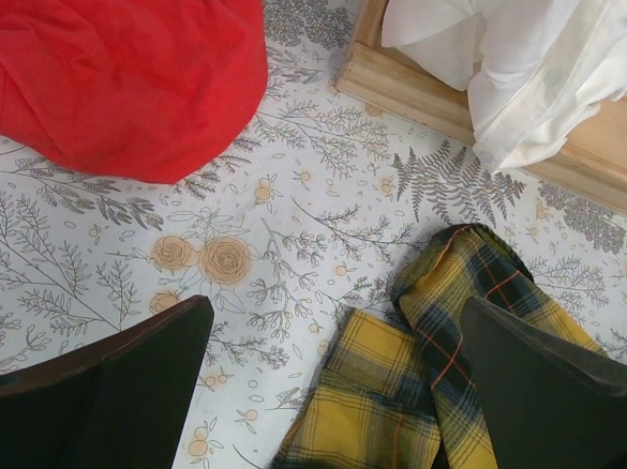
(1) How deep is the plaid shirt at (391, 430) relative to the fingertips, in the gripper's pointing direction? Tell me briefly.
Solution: Roughly 0.6 inches.
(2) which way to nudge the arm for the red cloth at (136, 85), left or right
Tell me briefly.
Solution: From what I can see, left.
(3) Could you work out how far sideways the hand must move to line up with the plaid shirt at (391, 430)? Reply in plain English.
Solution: 1.5 inches to the right to line up with the plaid shirt at (391, 430).
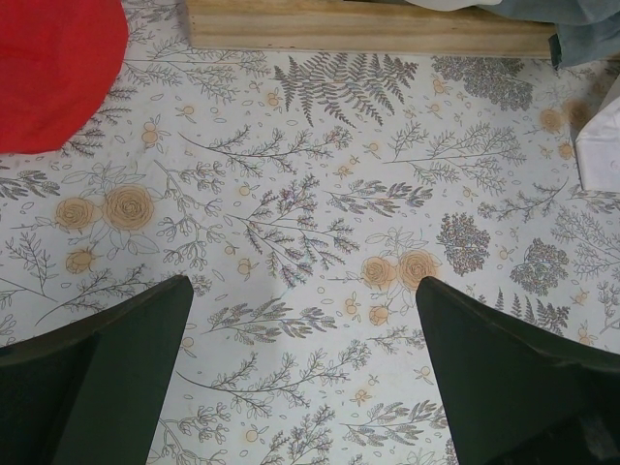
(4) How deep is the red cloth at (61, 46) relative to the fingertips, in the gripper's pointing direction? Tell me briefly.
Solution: Roughly 8.9 inches.
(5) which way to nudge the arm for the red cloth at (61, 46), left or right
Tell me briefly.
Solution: From what I can see, left.
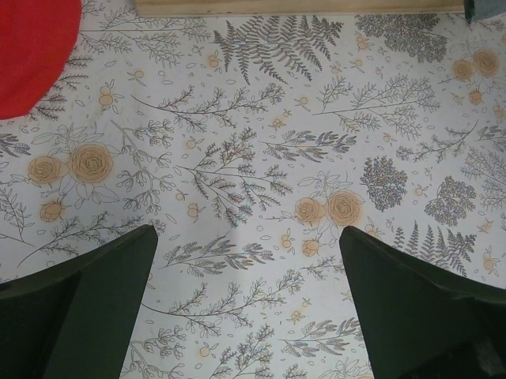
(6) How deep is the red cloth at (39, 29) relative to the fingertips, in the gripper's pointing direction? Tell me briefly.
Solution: Roughly 8.2 inches.
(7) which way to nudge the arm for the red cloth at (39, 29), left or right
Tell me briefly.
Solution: From what I can see, left.
